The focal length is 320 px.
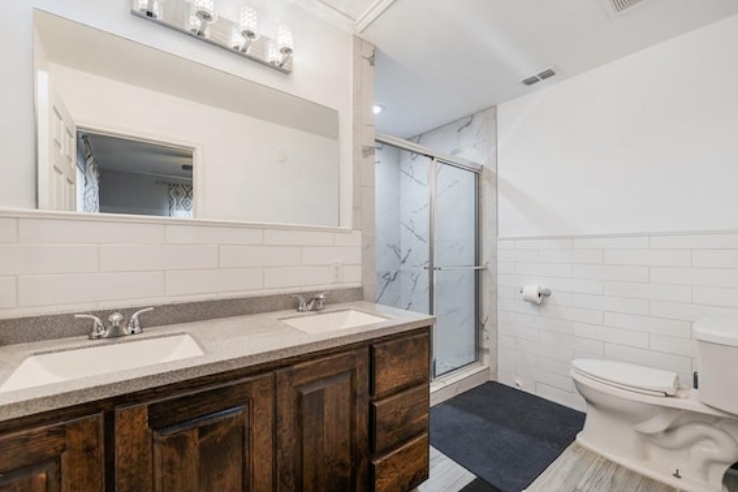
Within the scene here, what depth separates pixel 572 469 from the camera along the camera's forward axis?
1640mm

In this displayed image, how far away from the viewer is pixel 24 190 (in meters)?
1.01

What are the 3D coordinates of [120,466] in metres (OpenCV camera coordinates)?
(-0.59, 0.52, 0.70)

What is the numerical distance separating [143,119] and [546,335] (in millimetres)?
2799

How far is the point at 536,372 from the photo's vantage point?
248cm

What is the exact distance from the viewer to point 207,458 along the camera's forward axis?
32.5 inches

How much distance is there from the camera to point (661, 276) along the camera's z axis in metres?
1.98

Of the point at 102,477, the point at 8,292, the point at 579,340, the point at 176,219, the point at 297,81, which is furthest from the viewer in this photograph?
the point at 579,340

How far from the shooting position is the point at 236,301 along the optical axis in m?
1.39

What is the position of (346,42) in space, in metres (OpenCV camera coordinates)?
(-0.14, -1.20, 1.91)

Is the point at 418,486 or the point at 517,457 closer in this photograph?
the point at 418,486

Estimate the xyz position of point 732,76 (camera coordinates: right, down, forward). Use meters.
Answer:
(1.92, -0.90, 1.80)

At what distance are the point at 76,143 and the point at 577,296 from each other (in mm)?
2888

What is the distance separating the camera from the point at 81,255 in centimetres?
107

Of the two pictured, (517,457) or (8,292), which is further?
(517,457)

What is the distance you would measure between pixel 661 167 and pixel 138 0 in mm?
2799

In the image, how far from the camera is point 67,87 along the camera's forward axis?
1.11 metres

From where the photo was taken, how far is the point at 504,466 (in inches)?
65.0

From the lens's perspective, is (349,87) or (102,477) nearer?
(102,477)

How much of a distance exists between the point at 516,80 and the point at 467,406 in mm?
2405

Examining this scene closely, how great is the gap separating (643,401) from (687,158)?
54.8 inches

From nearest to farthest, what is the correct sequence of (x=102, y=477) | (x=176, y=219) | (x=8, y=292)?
(x=102, y=477) < (x=8, y=292) < (x=176, y=219)

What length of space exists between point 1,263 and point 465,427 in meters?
2.35
